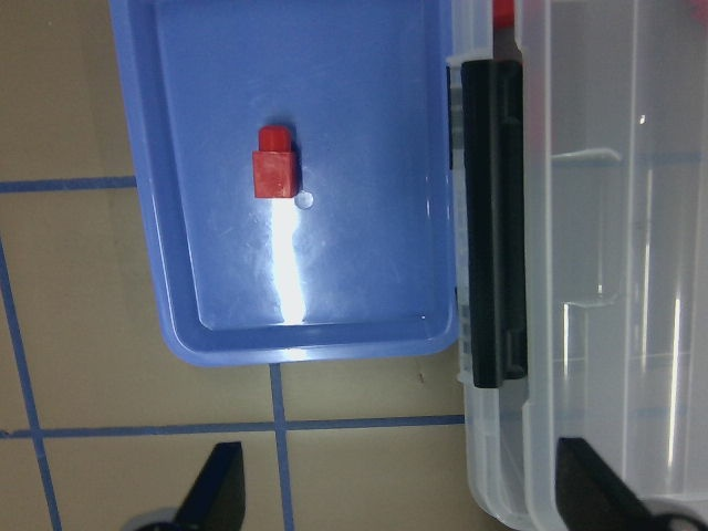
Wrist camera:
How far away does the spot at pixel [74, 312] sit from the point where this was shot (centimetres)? 47.0 cm
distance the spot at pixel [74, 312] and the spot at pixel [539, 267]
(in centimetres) 40.7 cm
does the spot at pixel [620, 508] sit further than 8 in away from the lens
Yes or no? No
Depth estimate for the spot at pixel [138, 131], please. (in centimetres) 40.5 cm
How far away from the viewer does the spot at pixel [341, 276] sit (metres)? 0.458 m
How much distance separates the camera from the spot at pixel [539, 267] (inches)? 11.0 in
